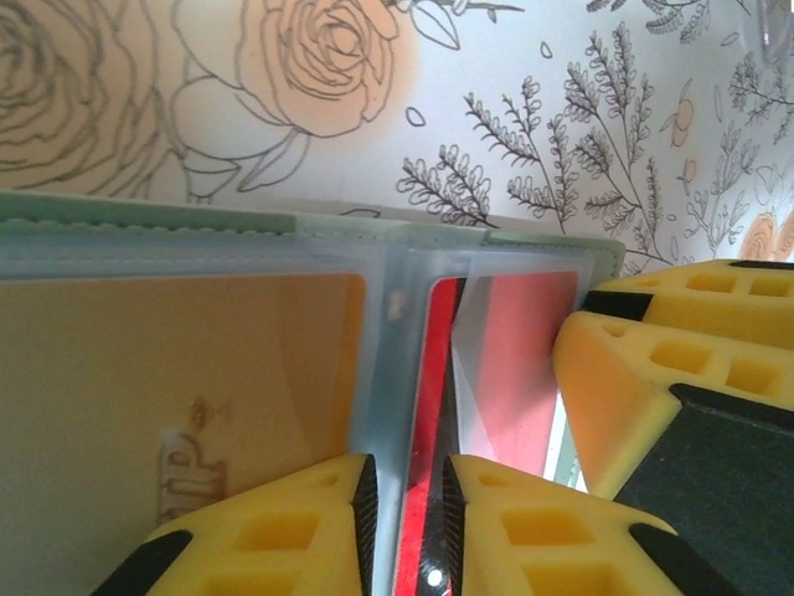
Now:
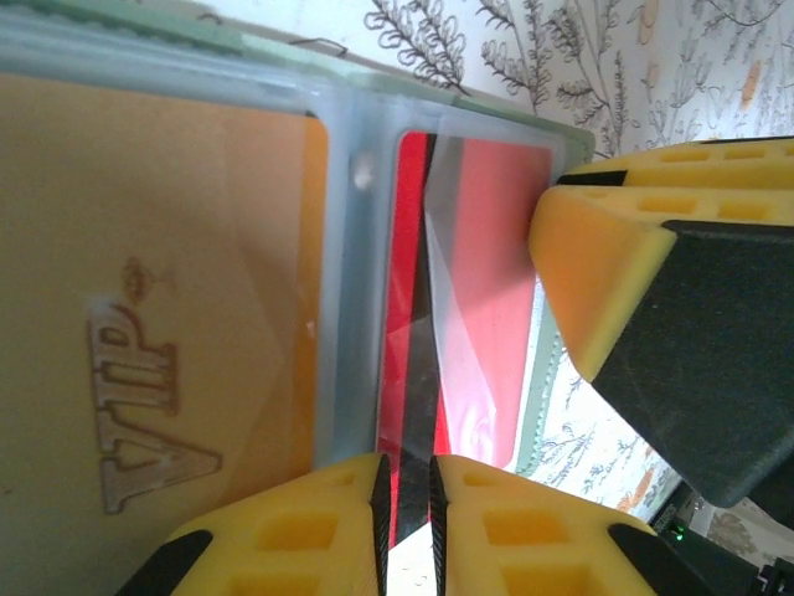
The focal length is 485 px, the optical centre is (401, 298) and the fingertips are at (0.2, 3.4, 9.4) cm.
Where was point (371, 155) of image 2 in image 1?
[404, 294]
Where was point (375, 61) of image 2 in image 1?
[406, 214]
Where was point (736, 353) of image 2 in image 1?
[739, 515]
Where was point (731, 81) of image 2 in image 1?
[784, 157]
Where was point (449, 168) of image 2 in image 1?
[477, 301]
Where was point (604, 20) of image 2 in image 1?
[634, 134]
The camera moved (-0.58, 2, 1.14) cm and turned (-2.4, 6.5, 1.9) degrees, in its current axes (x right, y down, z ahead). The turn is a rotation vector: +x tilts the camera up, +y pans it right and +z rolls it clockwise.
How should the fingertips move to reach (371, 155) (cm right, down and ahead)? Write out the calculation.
Same point in image 1: (404, 294)
Lens distortion: small
Without the rotation = (404, 294) rotated by (2.4, -6.5, -1.9) degrees = (348, 274)
Disparity in y = 274 - 155 = 119 px
Pixels from centre = 274 - 298 = -24 px
Depth = (focal length × move down - pixels from centre × move ahead) / disparity = (485 × 2 - (-24) × 1.14) / 119 = (970 - (-27.36)) / 119 = 997.36 / 119 = 8.4 cm
Right of the camera = (x - centre x) × depth / focal length = (371 - 401) × 8.4 / 485 = -0.5 cm
Down from the camera = (y - centre y) × depth / focal length = (155 - 298) × 8.4 / 485 = -2.5 cm
Offset = (right, down, depth) - fingertips = (-0.5, -2.5, 8.4) - (0.2, 3.4, 9.4) = (-0.7, -5.9, -1.0) cm
Between the fingers? no
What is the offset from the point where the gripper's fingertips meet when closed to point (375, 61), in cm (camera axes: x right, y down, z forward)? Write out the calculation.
Same point in image 1: (406, 214)
Lens distortion: small
Without the rotation = (406, 214) rotated by (2.4, -6.5, -1.9) degrees = (347, 193)
Disparity in y = 193 - 61 = 132 px
Pixels from centre = 193 - 298 = -105 px
Depth = (focal length × move down - pixels from centre × move ahead) / disparity = (485 × 2 - (-105) × 1.14) / 132 = (970 - (-119.7)) / 132 = 1089.7 / 132 = 8.3 cm
Right of the camera = (x - centre x) × depth / focal length = (375 - 401) × 8.3 / 485 = -0.4 cm
Down from the camera = (y - centre y) × depth / focal length = (61 - 298) × 8.3 / 485 = -4.1 cm
Offset = (right, down, depth) - fingertips = (-0.4, -4.1, 8.3) - (0.2, 3.4, 9.4) = (-0.6, -7.5, -1.1) cm
Between the fingers? no
